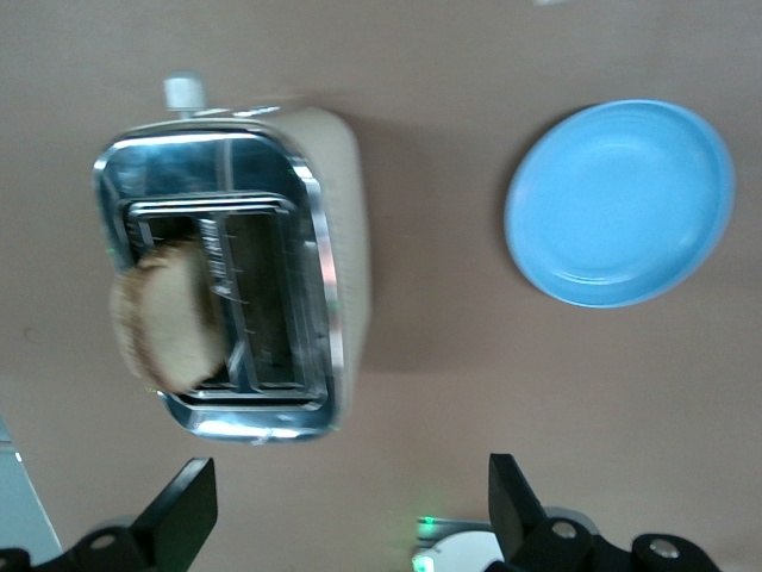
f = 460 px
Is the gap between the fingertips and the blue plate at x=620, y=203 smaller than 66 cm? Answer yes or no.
yes
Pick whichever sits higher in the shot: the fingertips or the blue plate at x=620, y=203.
the blue plate at x=620, y=203
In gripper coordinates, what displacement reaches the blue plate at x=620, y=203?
right: 23.5 cm, up: 12.1 cm, forward: 28.6 cm
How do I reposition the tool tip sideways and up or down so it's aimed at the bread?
left: 13.0 cm, up: 2.8 cm
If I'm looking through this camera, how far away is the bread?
approx. 29.8 cm
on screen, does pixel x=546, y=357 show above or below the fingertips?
above
